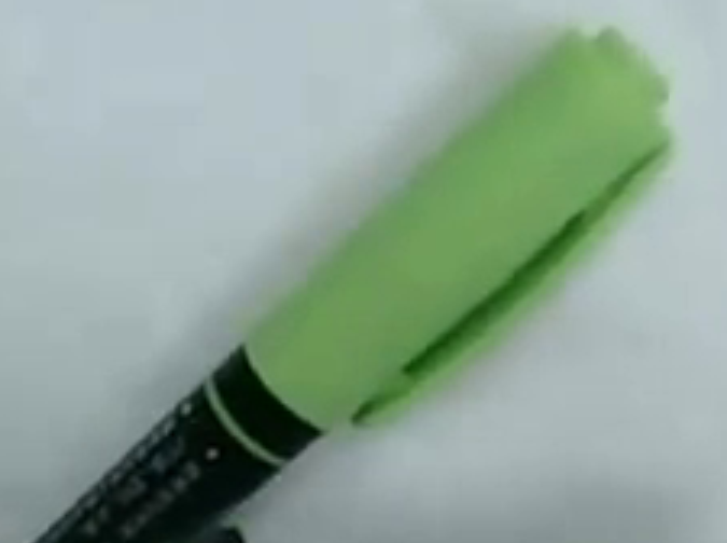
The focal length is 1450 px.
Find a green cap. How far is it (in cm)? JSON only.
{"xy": [518, 192], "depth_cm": 12.5}
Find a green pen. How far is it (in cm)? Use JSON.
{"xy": [431, 279], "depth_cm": 12.8}
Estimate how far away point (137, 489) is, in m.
0.141
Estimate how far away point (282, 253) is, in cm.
13.4
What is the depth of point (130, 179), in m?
0.134
